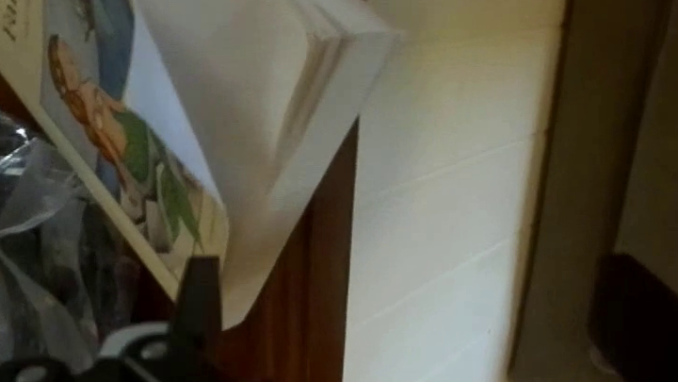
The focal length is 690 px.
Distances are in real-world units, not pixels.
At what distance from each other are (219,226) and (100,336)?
4.04 inches

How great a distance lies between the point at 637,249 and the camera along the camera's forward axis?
0.520m

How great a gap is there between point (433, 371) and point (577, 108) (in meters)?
0.229

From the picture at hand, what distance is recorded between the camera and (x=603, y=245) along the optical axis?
555 millimetres

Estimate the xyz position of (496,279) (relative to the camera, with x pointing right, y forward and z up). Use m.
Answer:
(0.127, 0.572, -0.072)

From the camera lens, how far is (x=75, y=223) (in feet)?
0.849

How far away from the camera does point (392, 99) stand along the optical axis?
0.412 meters

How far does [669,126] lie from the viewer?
0.490 m

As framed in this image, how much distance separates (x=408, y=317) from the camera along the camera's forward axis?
0.488 m

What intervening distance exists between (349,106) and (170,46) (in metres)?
0.057

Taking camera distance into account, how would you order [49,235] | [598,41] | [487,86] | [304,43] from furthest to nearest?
[598,41] → [487,86] → [49,235] → [304,43]

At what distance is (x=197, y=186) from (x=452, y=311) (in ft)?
1.198

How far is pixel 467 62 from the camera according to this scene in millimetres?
463

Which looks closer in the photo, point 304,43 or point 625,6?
point 304,43

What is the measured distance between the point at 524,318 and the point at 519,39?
0.247 meters

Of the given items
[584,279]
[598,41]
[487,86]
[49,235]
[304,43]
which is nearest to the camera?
[304,43]

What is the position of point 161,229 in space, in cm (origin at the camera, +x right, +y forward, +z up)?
(-6.2, 23.6, -1.3)

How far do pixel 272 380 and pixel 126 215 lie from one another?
3.28 inches

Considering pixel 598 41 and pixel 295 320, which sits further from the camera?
pixel 598 41

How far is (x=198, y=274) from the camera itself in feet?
0.467

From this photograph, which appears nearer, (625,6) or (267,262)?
(267,262)

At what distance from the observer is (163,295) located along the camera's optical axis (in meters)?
0.274

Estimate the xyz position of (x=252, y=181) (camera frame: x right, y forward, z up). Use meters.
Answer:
(-0.025, 0.196, 0.003)
